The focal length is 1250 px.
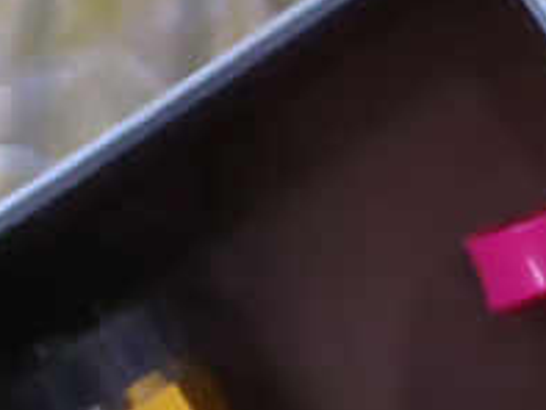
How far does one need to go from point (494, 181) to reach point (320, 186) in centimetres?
3.6

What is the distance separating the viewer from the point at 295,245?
10.18 inches

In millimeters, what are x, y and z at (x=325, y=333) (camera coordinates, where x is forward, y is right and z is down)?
(259, 11, 26)

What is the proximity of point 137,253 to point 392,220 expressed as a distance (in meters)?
0.053

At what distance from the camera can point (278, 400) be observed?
0.861 ft

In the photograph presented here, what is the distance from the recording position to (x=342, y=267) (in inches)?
10.13

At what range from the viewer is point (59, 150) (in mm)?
302

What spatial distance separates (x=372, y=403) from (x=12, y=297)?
78 mm

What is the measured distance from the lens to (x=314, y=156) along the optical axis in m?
0.256

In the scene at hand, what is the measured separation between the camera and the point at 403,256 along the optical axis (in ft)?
0.835

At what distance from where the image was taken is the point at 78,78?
30.0cm

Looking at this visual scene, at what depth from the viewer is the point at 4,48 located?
0.993 ft

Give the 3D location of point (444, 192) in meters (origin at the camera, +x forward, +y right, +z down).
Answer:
(0.252, 0.035, -0.002)

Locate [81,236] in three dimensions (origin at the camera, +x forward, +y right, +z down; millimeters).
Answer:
(268, -39, 6)

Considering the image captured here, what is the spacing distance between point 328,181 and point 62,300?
60 mm

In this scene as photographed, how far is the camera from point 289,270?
0.259 meters
